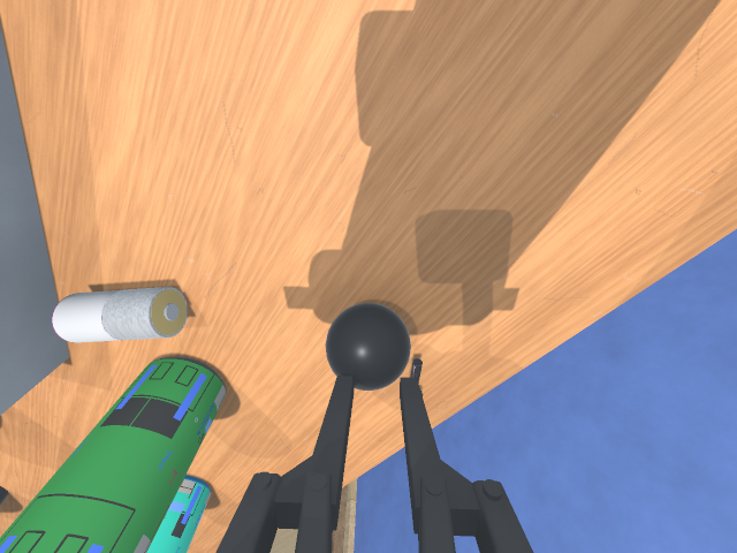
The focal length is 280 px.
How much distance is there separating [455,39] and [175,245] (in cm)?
14.7

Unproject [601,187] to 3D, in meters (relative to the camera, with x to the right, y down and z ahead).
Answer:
(0.099, -0.038, 0.118)

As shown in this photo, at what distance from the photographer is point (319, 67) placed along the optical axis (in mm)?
98

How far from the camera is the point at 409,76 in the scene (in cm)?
9.9

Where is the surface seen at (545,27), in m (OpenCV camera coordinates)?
(0.058, -0.081, 0.091)

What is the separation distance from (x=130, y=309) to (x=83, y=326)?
2.5 centimetres

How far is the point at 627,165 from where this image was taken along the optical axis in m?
0.113

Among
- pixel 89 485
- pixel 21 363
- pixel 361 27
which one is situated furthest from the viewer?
pixel 21 363

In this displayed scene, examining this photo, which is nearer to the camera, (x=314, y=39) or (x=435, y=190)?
(x=314, y=39)

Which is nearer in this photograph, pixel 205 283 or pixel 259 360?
pixel 205 283

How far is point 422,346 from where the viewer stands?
171mm

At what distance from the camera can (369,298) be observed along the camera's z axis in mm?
153

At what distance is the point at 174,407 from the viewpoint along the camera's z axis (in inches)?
6.08

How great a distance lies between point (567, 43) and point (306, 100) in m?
0.091

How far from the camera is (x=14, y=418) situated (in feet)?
0.741

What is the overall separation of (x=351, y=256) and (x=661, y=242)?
0.146 meters

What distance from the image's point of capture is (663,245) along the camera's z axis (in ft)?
0.432
